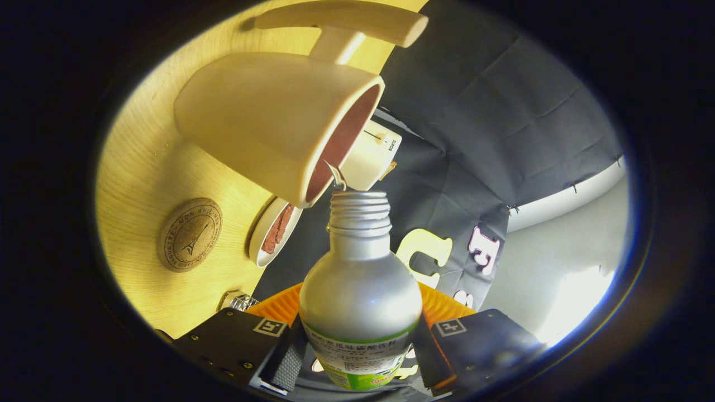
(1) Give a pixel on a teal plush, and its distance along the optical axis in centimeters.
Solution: not found
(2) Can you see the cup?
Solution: yes
